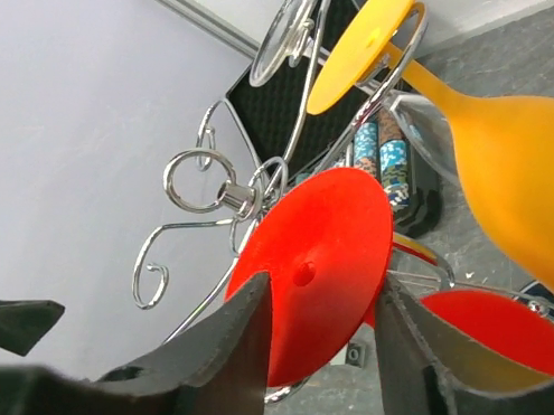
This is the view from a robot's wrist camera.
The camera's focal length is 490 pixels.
Is the surface at x=410, y=350 nearer to the point the photo was taken from than the surface at x=341, y=60? Return a boolean.
true
Out of the surface at x=520, y=40 and the surface at x=190, y=170, which one is the farther away?
the surface at x=190, y=170
distance from the surface at x=546, y=266 to the surface at x=190, y=170? A rough figure will do.
roughly 824 mm
Between the surface at x=270, y=217 and the surface at x=257, y=144, what's closest to the camera?
the surface at x=270, y=217
How far off is the surface at x=546, y=266 from whoever took this picture? A rough figure will do.
roughly 206 mm
Checking: how far is the surface at x=257, y=144 from the surface at x=270, y=217? A rough figure will do.
roughly 746 mm
